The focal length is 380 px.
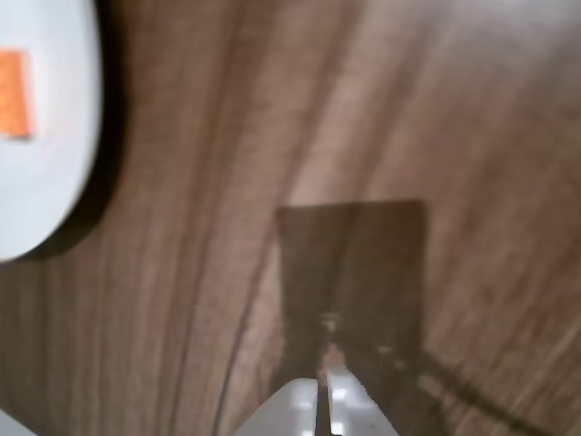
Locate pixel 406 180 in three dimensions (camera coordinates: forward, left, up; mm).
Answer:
(135, -40, 13)

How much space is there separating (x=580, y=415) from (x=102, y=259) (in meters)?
0.216

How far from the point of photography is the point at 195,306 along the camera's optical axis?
0.599 feet

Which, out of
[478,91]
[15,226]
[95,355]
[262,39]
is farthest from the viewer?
[95,355]

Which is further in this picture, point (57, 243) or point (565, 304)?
point (57, 243)

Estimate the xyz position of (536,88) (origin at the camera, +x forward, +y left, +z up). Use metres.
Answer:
(0.117, -0.072, 0.037)

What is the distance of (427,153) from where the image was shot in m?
0.131

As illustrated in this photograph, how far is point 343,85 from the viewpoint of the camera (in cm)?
13.6

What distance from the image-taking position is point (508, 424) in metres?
0.141

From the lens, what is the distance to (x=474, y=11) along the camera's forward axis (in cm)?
11.8

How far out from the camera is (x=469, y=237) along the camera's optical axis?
132mm

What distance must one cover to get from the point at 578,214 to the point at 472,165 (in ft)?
0.110

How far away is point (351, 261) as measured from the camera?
14.9 cm

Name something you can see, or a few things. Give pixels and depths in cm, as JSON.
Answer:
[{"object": "plate", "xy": [61, 172], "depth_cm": 16.3}, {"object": "lego block", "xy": [3, 90], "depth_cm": 16.5}, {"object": "table", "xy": [506, 117], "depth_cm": 12.1}]

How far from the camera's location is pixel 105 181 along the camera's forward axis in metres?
0.184

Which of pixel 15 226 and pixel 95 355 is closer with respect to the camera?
pixel 15 226

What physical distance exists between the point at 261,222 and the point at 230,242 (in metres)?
0.018

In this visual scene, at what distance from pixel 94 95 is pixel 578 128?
6.32 inches
